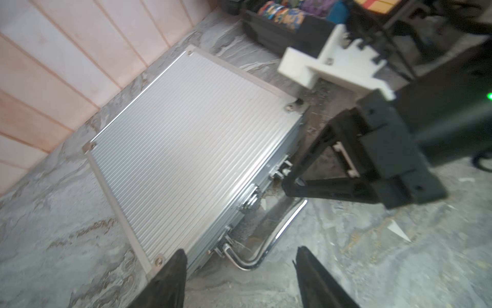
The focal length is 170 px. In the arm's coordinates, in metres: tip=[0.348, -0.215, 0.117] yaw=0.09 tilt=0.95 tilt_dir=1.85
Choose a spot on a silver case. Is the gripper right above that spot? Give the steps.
Silver case: pixel (200, 140)
Spot straight below the gripper: (266, 251)
Error right in the picture ≈ -0.059 m
Error up in the picture ≈ 0.105 m
Picture right, in the arm's axes = (cos(yaw), sin(yaw)) = (cos(0.09), sin(0.09)) = (0.996, 0.090)
Picture up, in the arm's axes = (-sin(yaw), cos(yaw)) = (-0.090, 0.996)
Move = error right · picture right + error up · picture up = -0.059 · (0.996, 0.090) + 0.105 · (-0.090, 0.996) = (-0.068, 0.099) m
New position = tip + move = (0.348, -0.215) + (-0.068, 0.099) = (0.280, -0.116) m
Length of the move = √((-0.068)² + 0.099²) = 0.120 m
Lined up (within 0.02 m)? 0.120 ≥ 0.02, so no
